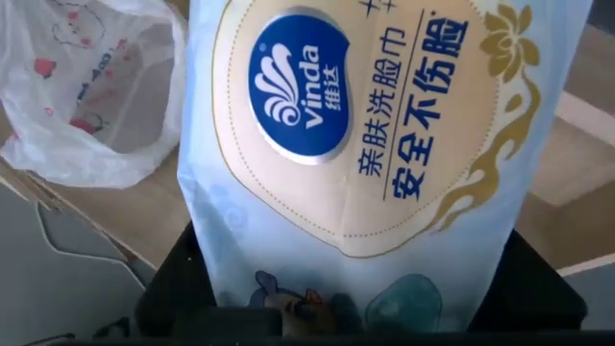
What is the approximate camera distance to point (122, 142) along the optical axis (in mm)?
410

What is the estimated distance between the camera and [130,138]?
0.42 meters

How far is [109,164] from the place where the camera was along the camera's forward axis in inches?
14.94
